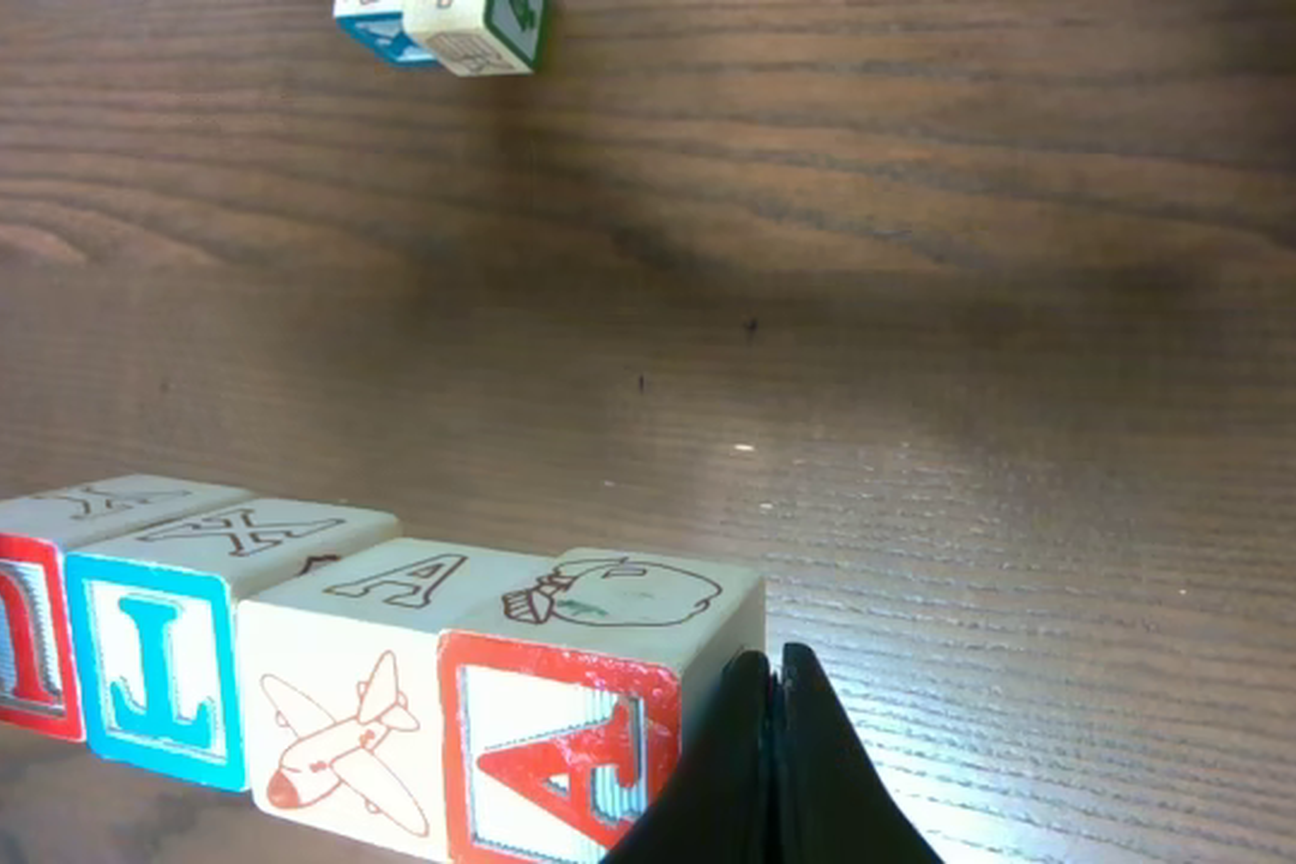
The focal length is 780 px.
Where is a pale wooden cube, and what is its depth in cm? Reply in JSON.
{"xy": [584, 658], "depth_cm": 7.9}
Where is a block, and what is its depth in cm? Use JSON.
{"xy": [46, 524], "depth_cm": 11.2}
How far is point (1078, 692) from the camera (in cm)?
19.1
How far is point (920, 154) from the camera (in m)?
0.21
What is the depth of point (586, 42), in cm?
25.0
